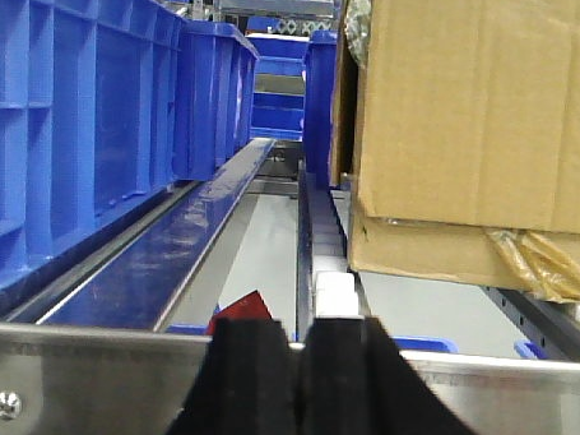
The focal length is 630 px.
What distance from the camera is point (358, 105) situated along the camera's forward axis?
363mm

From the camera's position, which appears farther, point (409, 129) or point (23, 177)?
point (409, 129)

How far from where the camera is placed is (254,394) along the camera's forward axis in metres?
0.09

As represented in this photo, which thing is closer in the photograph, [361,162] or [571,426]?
[571,426]

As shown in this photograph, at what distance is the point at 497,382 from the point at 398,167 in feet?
0.50

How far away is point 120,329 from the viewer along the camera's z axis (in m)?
0.23

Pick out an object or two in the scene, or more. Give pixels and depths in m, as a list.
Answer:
- cardboard box (525, 98): 0.337 m
- steel shelf rail (42, 406): 0.219 m
- blue crate (17, 98): 0.280 m

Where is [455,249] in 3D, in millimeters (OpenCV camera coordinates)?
(93, 18, 358)

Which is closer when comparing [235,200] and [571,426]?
[571,426]

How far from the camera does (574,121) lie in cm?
33.6

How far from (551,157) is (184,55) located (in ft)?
1.36

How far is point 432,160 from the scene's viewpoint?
13.73 inches

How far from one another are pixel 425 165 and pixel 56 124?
19.8 centimetres

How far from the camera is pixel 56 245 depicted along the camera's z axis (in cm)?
33.7

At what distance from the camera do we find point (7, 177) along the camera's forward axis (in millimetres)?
283

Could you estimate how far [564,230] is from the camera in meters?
0.34

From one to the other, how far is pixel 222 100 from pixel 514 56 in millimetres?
433

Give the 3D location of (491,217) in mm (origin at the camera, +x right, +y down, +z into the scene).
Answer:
(111, 0, 349)
